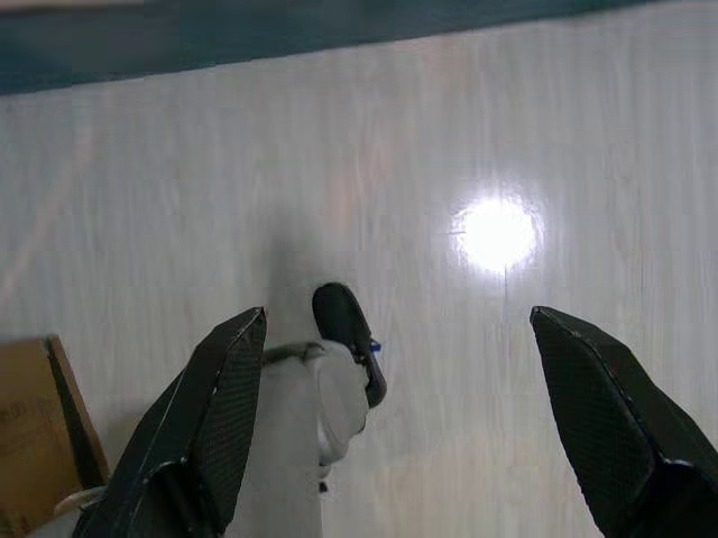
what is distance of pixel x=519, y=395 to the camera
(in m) 0.668
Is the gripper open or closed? Open
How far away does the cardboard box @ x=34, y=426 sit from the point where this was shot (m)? 0.633
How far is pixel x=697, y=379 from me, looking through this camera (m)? 0.655
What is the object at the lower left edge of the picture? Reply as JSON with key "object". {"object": "cardboard box"}
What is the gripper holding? Nothing
